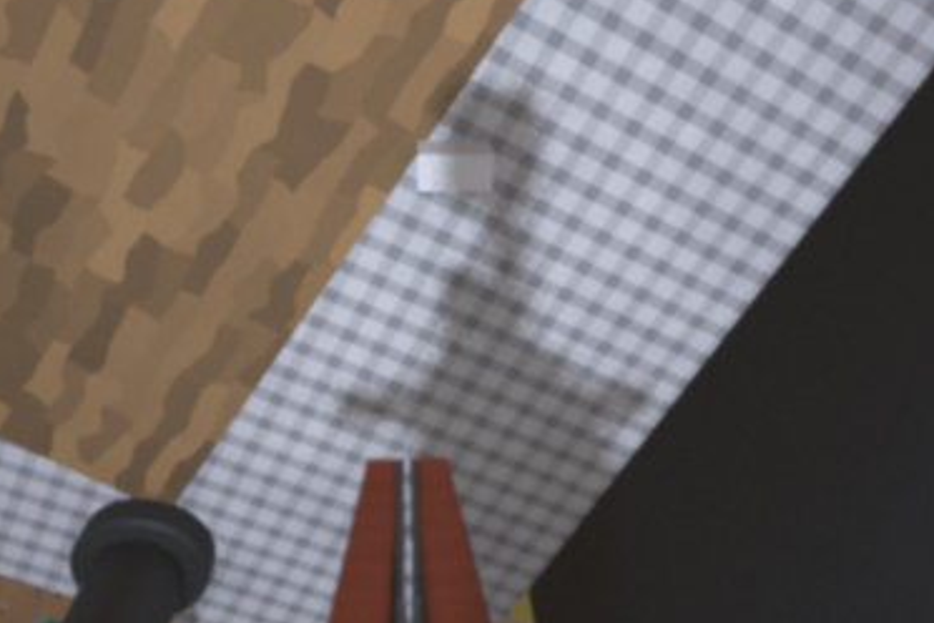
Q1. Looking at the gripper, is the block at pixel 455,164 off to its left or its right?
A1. Right

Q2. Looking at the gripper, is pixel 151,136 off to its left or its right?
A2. Left

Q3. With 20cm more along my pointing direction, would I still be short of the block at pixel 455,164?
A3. Yes

